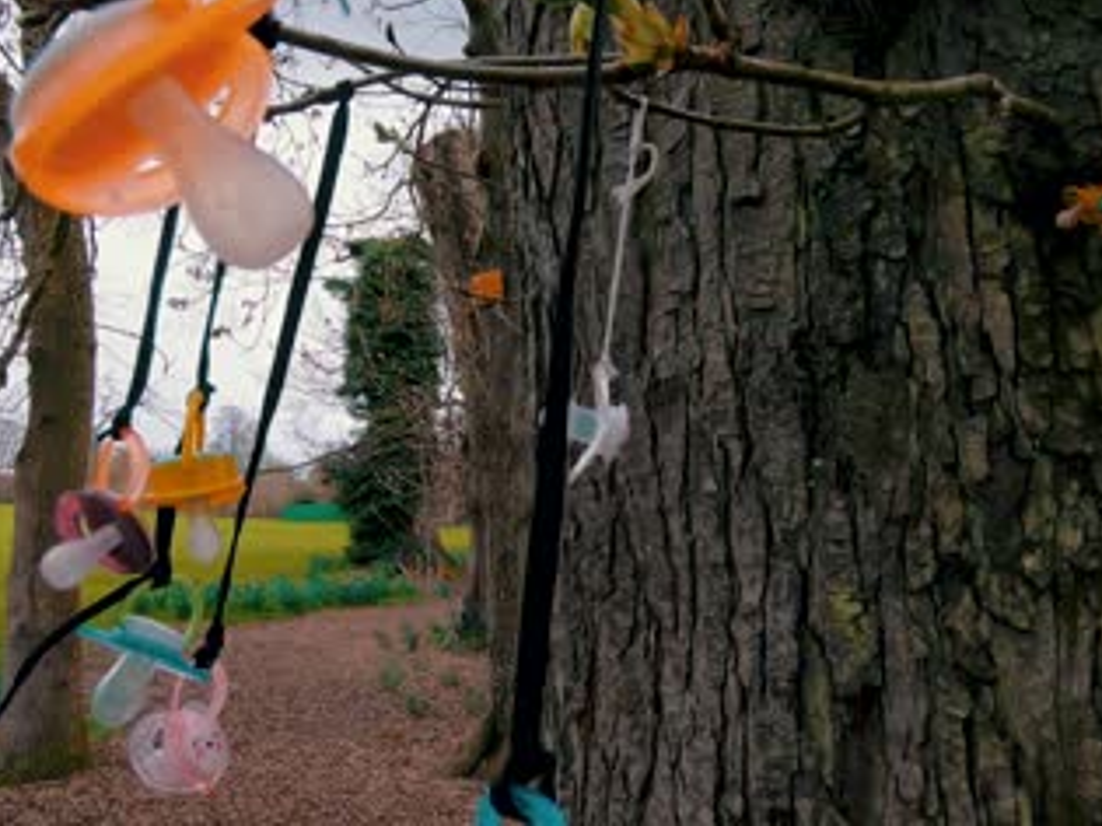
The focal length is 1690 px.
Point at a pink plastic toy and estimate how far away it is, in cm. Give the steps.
Position in the image: (103, 519)
Opposite edges: (71, 586), (138, 435)
Size in the image = sqrt((138 - 71)^2 + (586 - 435)^2) = 165 px
Actual size: about 5.9 cm
Distance from the camera = focal length * actual size / size in the image = 1690 * 5.9 / 165 = 60.4 cm
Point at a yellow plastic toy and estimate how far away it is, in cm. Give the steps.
Position in the image: (197, 481)
Opposite edges: (190, 393), (201, 561)
Size in the image = sqrt((201 - 190)^2 + (561 - 393)^2) = 168 px
Actual size: about 6.0 cm
Distance from the camera = focal length * actual size / size in the image = 1690 * 6.0 / 168 = 60.4 cm
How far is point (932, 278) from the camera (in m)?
0.793
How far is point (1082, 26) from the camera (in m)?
0.812
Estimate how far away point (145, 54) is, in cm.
43.8
